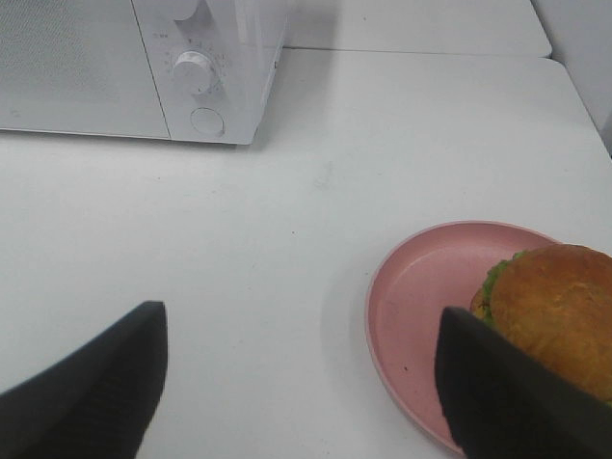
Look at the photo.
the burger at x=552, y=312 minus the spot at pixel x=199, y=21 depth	-12.8 cm.
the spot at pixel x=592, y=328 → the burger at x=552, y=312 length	2.2 cm.
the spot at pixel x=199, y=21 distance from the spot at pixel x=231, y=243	20.2 cm.
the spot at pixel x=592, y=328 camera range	28.6 cm.
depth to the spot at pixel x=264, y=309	40.3 cm.
